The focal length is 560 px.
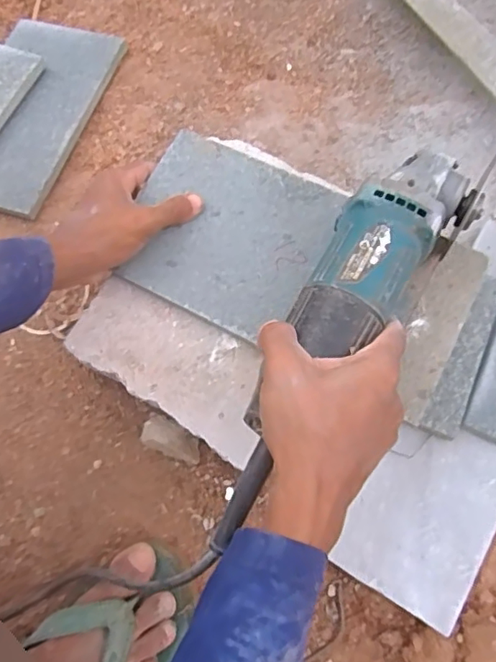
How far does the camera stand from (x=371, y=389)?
31.6 cm

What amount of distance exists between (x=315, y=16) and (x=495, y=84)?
23.9cm

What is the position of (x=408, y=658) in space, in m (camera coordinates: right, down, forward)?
(0.126, 0.253, 0.454)

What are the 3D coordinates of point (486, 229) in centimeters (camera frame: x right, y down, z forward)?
(22.8, -10.0, 52.9)

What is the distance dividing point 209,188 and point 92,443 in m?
0.26

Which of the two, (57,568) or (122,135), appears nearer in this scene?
(57,568)

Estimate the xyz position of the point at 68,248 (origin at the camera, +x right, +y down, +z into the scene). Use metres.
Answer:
(-0.137, -0.065, 0.420)

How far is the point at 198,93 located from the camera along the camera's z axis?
2.096ft

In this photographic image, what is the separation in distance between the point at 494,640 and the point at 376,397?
0.28 m

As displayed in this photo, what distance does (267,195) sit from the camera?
48.0 centimetres

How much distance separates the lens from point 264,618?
0.864 ft

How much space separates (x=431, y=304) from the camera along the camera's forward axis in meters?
0.44

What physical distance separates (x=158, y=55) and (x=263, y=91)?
5.69 inches

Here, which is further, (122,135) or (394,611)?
(122,135)

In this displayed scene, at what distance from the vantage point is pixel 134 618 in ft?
1.46

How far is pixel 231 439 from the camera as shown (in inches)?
17.40

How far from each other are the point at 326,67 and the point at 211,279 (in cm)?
33.6

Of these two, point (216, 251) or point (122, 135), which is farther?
point (122, 135)

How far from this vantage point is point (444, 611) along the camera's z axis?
1.459ft

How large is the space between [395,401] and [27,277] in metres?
0.27

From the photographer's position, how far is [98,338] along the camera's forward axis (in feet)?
1.55
